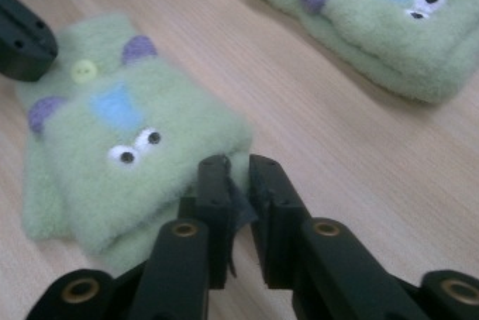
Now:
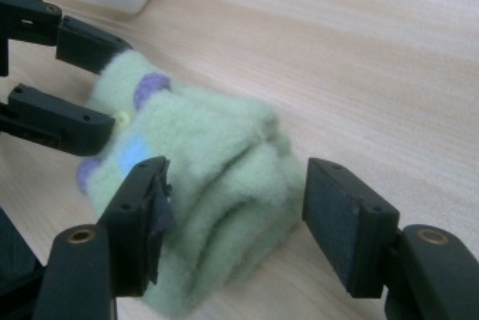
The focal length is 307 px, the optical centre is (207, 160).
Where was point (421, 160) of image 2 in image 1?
[369, 197]
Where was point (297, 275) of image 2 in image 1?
hidden
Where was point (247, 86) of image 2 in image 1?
[224, 64]
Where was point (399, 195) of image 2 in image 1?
hidden
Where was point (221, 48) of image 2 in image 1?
[209, 12]
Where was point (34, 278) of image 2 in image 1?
on the gripper
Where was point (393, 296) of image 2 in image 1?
on the gripper
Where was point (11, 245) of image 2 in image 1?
out of view
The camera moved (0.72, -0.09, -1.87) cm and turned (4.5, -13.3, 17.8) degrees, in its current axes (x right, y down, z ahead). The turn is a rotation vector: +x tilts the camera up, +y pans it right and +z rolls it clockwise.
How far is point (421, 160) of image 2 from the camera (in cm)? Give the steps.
In image 1: (369, 197)
Lens distortion: small
Without the rotation = (369, 197) rotated by (-4.5, 13.3, -17.8) degrees = (484, 157)
Shift in x = 484 − 421 = 63 px
Pixels from centre = 484 − 207 = 277 px
Depth = (focal length × move right − pixels from centre × move ahead) ÷ shift = (307 × 0.72 − 277 × (-1.87)) ÷ 63 = (221.04 − (-517.99)) ÷ 63 = 739.03 ÷ 63 = 11.7 cm
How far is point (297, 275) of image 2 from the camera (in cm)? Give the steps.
In image 1: hidden, so can't triangulate
Estimated depth ≈ 12.3 cm
